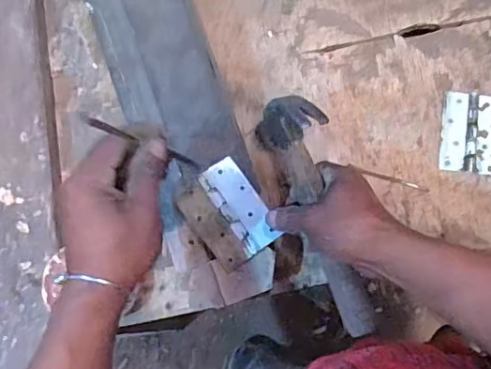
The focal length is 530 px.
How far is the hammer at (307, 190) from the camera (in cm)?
49.5
